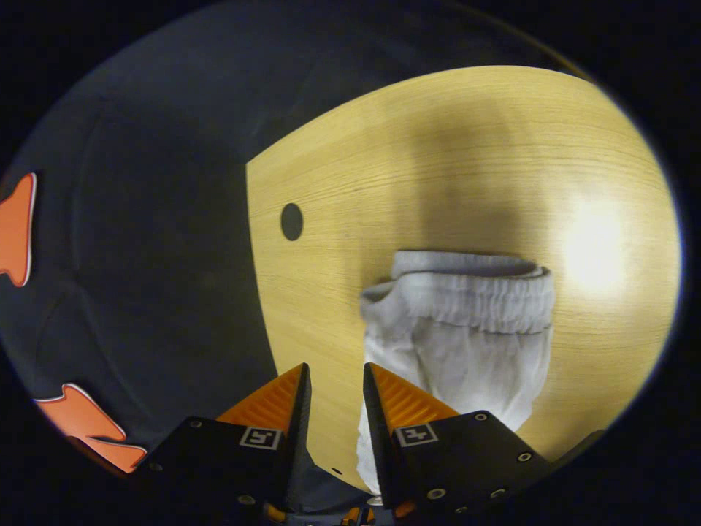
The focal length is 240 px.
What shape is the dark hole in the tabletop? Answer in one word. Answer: Round
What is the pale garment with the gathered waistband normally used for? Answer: Wearing on the body
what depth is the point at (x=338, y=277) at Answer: 13.4in
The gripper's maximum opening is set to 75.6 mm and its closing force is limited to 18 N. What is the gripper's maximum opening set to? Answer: The gripper's maximum opening is set to 75.6 mm.
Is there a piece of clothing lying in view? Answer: Yes, there is a piece of clothing in view.
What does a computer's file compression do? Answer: It makes files take up less storage space.
